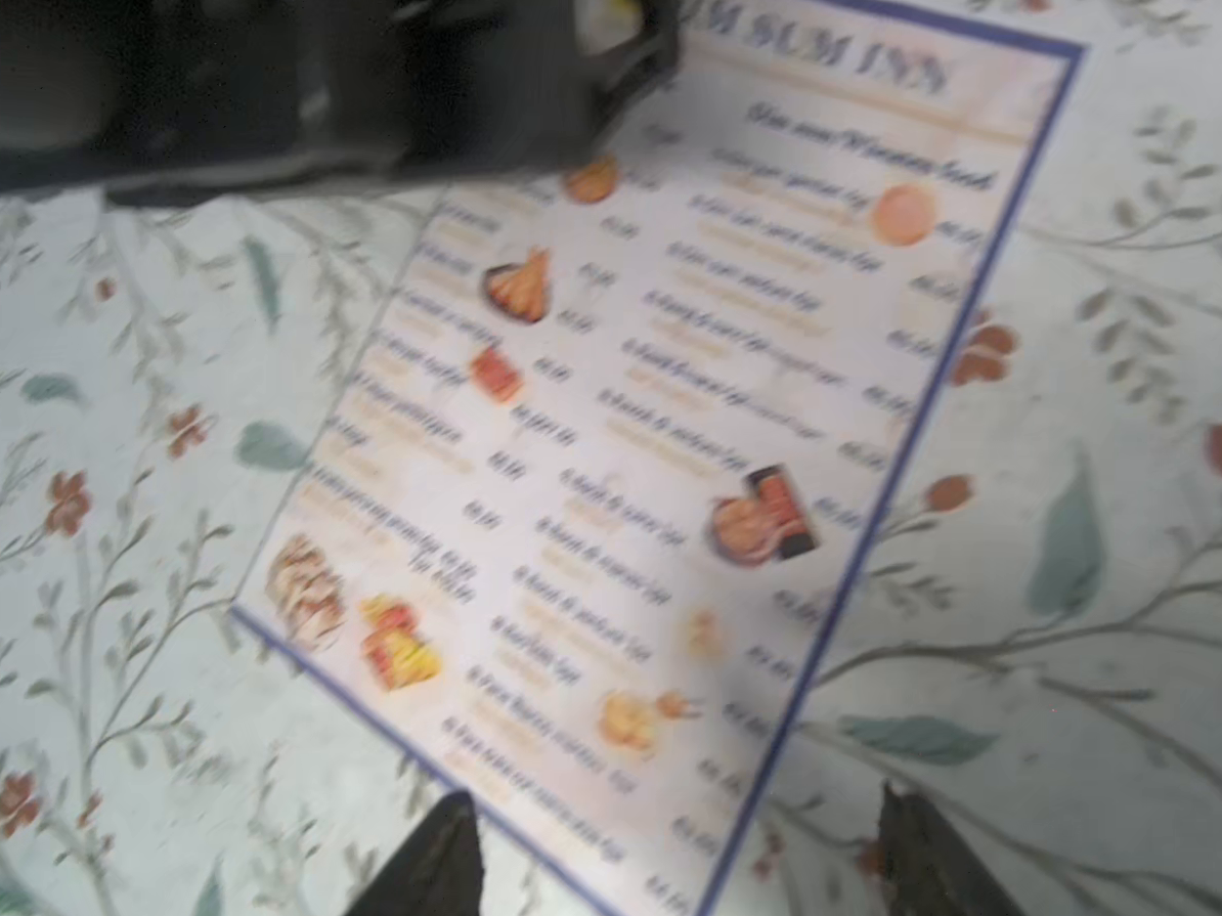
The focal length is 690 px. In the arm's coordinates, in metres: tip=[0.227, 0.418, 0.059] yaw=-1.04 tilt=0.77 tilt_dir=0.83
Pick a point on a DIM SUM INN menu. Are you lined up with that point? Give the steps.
DIM SUM INN menu: at (561, 550)
Where the gripper would land if lowered vertically: (761, 771)
Offset right in the image ≈ -0.046 m
Offset up in the image ≈ 0.042 m
Image right, in the arm's axes = (cos(yaw), sin(yaw)) = (cos(-1.04), sin(-1.04)) = (0.506, -0.862)
Image up, in the arm's axes = (-sin(yaw), cos(yaw)) = (0.862, 0.506)
Move = offset right × image right + offset up × image up = -0.046 × (0.506, -0.862) + 0.042 × (0.862, 0.506) = (0.013, 0.061) m
Target = tip + move = (0.227, 0.418) + (0.013, 0.061) = (0.240, 0.479) m
Distance to move = √(0.013² + 0.061²) = 0.062 m
Lined up (within 0.02 m)? 0.062 ≥ 0.02, so no
